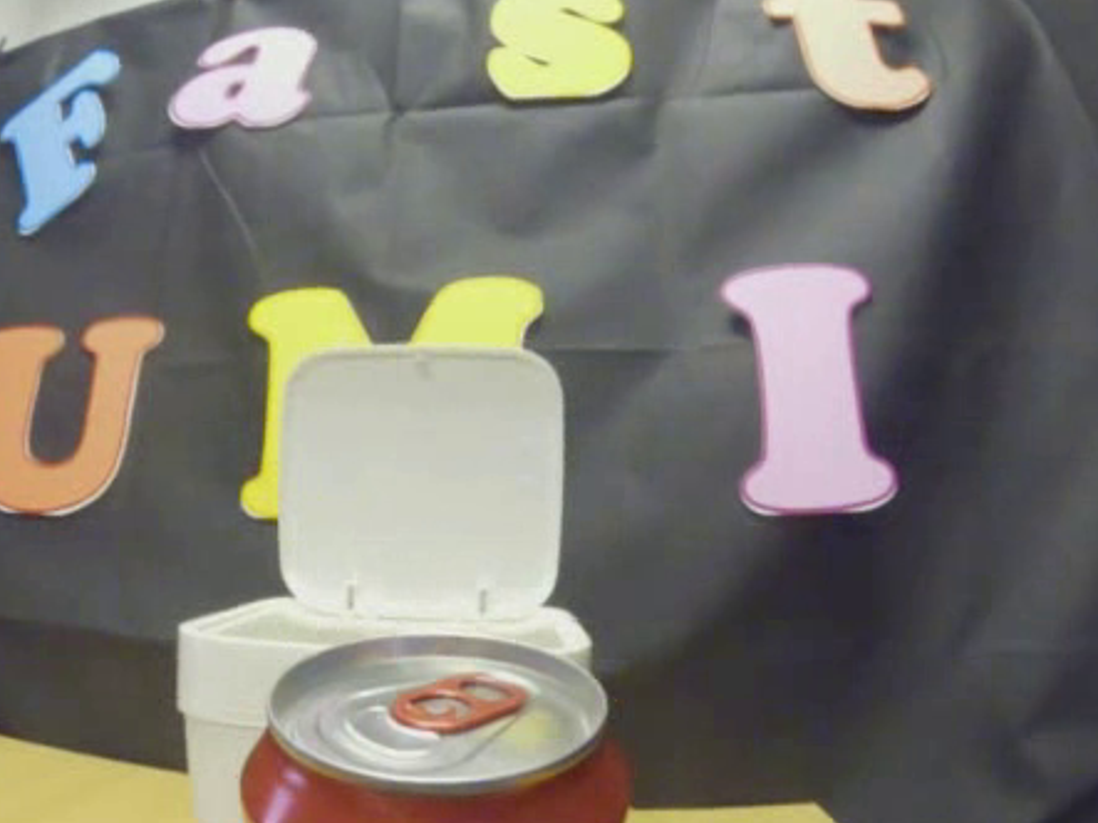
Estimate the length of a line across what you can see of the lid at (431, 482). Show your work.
Actual span ≈ 18.6 cm
Opposite edges: (283, 478), (560, 487)
Span in pixels = √((560 − 283)² + (487 − 478)²) = 277 px
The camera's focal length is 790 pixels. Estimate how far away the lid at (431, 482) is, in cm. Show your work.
Distance = focal length × actual span / span in pixels = 790 × 18.6 / 277 = 53.0 cm
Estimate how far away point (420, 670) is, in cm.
12.5
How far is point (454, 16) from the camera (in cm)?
93.1
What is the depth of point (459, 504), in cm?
52.5
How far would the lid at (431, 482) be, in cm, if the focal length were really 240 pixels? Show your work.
Distance = focal length × actual span / span in pixels = 240 × 18.6 / 277 = 16.1 cm
